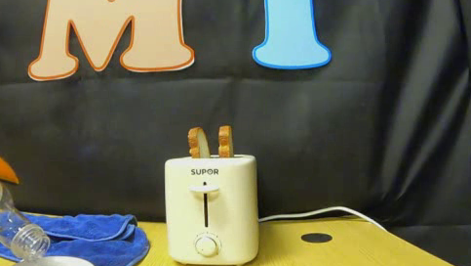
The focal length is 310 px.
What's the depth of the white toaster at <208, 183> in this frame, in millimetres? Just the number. 420
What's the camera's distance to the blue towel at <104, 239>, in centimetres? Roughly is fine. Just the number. 47
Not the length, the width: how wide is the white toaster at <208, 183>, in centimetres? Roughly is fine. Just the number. 13
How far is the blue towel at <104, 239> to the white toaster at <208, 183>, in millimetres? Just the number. 234
